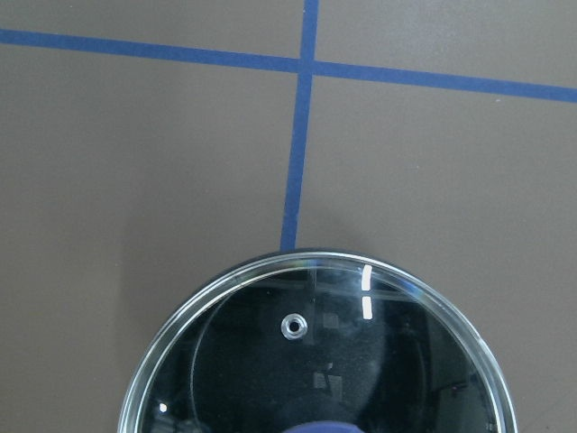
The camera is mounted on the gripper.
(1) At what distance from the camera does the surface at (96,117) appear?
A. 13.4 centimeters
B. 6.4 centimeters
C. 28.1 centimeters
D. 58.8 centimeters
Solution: C
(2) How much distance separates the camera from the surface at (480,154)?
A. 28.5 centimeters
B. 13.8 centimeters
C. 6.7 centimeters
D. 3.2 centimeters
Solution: A
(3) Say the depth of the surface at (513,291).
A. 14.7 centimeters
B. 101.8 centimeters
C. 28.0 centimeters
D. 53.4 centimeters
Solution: C
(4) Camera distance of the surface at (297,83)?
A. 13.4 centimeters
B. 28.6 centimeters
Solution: B
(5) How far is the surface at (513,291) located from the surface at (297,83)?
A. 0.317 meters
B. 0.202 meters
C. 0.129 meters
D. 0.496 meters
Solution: B
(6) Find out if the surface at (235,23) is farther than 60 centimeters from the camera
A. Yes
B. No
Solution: B
